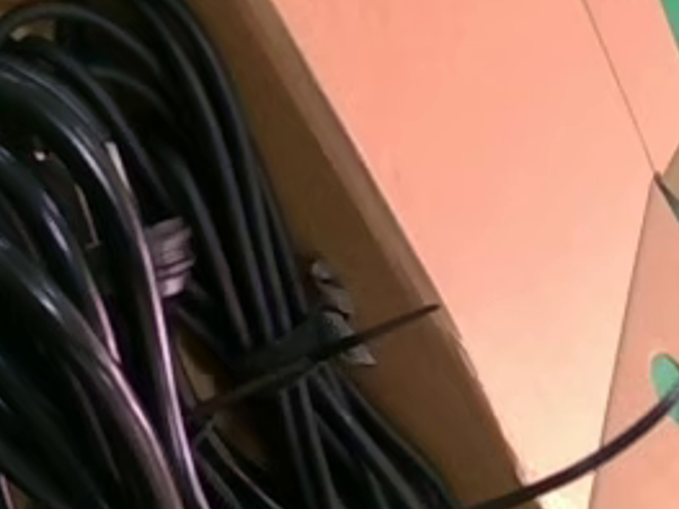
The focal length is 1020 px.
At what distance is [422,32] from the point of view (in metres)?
0.257

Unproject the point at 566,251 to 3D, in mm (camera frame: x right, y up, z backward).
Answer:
(67, 1, -312)

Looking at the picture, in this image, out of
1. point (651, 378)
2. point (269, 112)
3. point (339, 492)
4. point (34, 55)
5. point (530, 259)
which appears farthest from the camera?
point (651, 378)

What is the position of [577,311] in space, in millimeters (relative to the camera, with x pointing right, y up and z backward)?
(70, -17, -312)

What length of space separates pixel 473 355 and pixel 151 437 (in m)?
0.096

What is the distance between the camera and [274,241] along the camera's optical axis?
8.94 inches

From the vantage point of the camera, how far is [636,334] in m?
0.346

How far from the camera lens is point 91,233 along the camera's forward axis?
7.28 inches

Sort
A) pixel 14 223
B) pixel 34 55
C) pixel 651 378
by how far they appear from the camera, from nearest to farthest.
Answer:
pixel 14 223 → pixel 34 55 → pixel 651 378

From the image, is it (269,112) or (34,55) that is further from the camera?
(269,112)

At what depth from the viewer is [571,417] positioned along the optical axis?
29.4cm

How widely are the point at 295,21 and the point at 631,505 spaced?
18.3cm

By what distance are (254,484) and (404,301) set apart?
5.6 centimetres

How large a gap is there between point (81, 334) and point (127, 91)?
57 millimetres

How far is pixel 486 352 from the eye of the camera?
0.839 ft

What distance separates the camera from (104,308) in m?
0.181

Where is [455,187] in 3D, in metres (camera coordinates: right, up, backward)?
(0.029, 0.017, -0.258)

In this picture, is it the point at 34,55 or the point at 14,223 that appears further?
the point at 34,55

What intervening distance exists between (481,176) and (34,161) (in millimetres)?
131

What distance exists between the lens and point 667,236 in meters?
0.389

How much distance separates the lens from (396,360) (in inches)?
9.94

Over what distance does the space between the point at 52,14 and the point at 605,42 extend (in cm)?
23.4

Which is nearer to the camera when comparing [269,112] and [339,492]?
[269,112]
